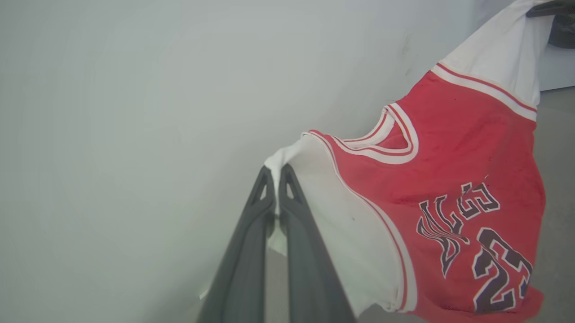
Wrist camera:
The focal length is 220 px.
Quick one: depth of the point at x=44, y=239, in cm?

Approximately 35.7 cm.

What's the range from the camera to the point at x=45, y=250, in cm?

Approximately 36.5 cm.

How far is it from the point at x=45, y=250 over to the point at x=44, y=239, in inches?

Approximately 1.1 in.

